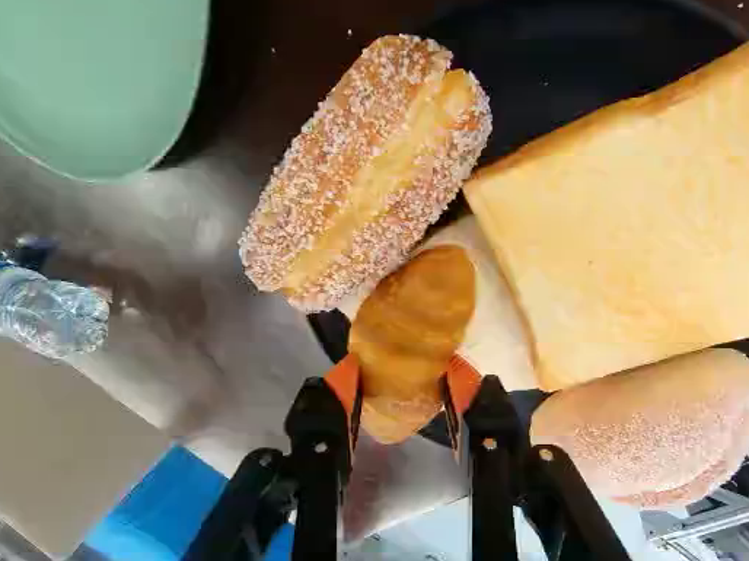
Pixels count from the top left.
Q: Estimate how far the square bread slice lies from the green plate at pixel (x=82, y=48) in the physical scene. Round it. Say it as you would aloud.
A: thirty-one centimetres
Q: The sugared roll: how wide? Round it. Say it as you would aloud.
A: six centimetres
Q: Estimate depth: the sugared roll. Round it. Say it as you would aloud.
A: twelve centimetres
